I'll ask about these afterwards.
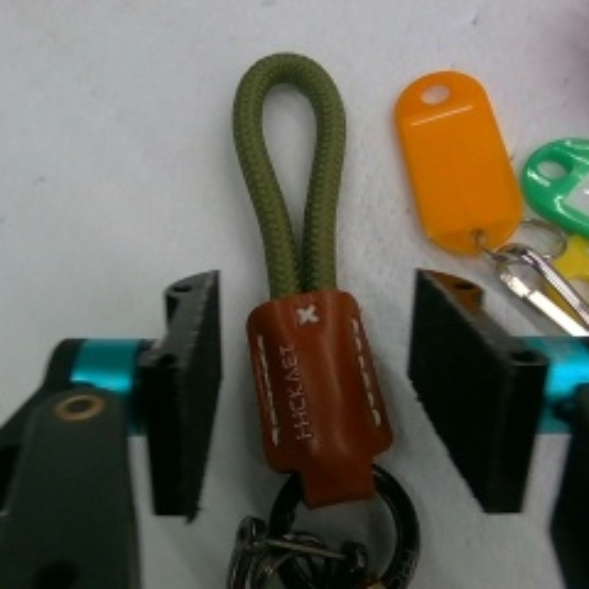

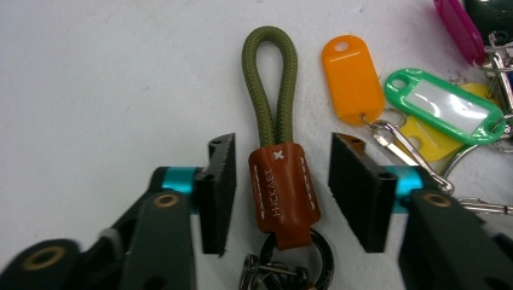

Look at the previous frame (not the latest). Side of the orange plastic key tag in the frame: right.
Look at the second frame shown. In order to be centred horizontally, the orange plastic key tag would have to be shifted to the left.
